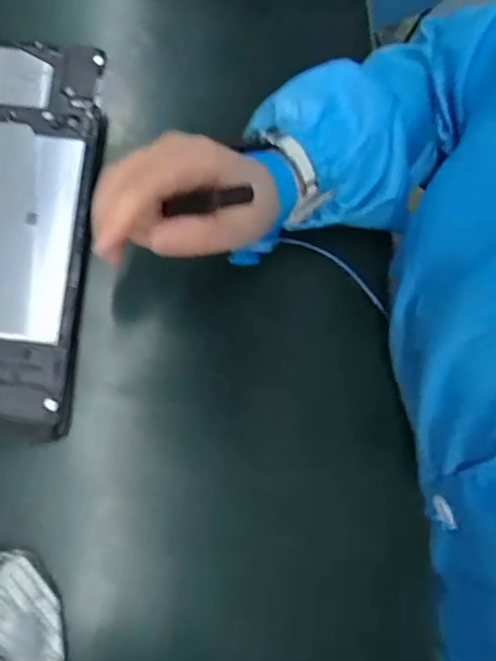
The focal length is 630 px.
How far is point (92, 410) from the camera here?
1.355 ft

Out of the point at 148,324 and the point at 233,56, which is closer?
the point at 148,324

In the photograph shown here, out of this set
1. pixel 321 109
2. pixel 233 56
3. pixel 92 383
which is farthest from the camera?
pixel 233 56

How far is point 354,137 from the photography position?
36.8cm

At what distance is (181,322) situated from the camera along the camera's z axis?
0.421 m

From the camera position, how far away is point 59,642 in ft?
1.227

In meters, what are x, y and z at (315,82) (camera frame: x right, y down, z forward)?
(0.041, -0.156, 0.382)

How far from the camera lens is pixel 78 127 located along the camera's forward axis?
14.73 inches

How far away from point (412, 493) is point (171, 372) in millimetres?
171

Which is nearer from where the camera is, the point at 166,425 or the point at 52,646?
the point at 52,646

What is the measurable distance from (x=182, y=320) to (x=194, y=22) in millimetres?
257

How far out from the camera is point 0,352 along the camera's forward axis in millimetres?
351

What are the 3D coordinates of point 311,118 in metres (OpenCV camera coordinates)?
(0.037, -0.128, 0.368)

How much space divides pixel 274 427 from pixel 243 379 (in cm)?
3.7

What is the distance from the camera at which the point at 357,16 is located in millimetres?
506

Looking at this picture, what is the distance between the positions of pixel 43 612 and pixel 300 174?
11.47 inches

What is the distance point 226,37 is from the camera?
494 millimetres

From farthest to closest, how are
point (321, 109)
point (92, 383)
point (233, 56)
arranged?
1. point (233, 56)
2. point (92, 383)
3. point (321, 109)

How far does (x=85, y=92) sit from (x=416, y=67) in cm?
21.4

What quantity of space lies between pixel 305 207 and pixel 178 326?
118 millimetres

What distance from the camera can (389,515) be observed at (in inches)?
17.46

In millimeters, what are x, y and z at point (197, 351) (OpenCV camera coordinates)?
(-36, 12, 426)

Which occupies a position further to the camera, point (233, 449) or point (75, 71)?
point (233, 449)
